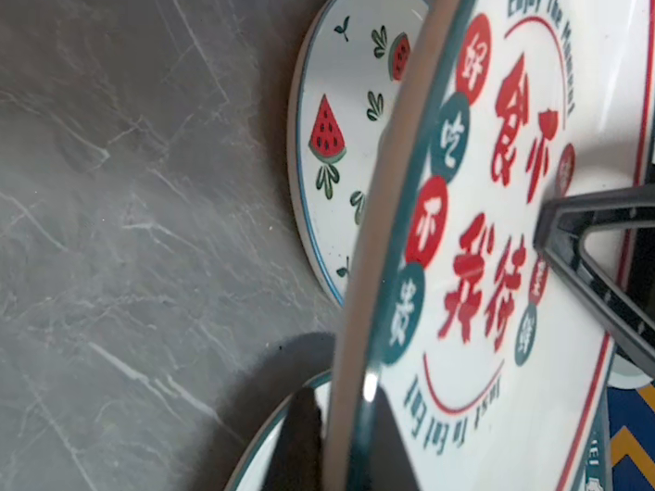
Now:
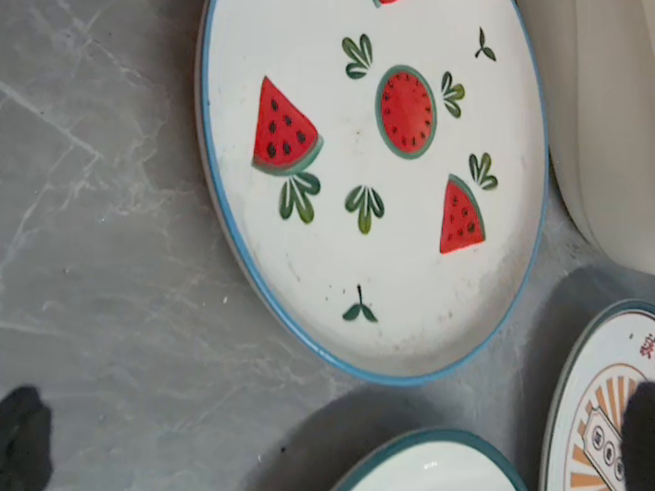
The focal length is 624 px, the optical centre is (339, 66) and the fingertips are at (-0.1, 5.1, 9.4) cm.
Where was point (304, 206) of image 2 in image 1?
[328, 187]
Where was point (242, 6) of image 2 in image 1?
[322, 44]
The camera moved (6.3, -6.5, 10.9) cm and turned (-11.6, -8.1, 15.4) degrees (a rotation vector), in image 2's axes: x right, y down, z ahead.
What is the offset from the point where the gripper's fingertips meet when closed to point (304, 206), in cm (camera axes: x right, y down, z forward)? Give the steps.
Match in image 1: (328, 187)
Lens distortion: small
With the camera's turn undone = (328, 187) rotated by (11.6, 8.1, -15.4) degrees = (431, 48)
Shift in y = 48 - 206 = -158 px
Pixels from centre = 48 - 66 = -18 px
Depth = (focal length * move down - pixels from centre * move ahead) / shift = (624 * (-6.5) - (-18) * 10.9) / (-158) = (-4056 - (-196.2)) / (-158) = -3859.8 / (-158) = 24.4 cm
Right of the camera: about -1.4 cm
Down from the camera: about 5.1 cm
Offset = (right, down, depth) - fingertips = (-1.4, 5.1, 24.4) - (-0.1, 5.1, 9.4) = (-1.3, 0.0, 15.0) cm
Would the fingertips close on that exact spot? no
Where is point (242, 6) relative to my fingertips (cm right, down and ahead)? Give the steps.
Match in image 1: (322, 44)
Lens distortion: small
With the camera's turn undone = (322, 44) rotated by (11.6, 8.1, -15.4) degrees = (388, -91)
Shift in x = 388 - 242 = 146 px
Pixels from centre = 388 - 339 = 49 px
Depth = (focal length * move right - pixels from centre * move ahead) / shift = (624 * 6.3 - 49 * 10.9) / 146 = (3931.2 - 534.1) / 146 = 3397.1 / 146 = 23.3 cm
Right of the camera = (x - centre x) * depth / focal length = (242 - 339) * 23.3 / 624 = -3.6 cm
Down from the camera = (y - centre y) * depth / focal length = (6 - 66) * 23.3 / 624 = -2.2 cm
Offset = (right, down, depth) - fingertips = (-3.6, -2.2, 23.3) - (-0.1, 5.1, 9.4) = (-3.5, -7.3, 13.9) cm
Would the fingertips close on that exact spot? no
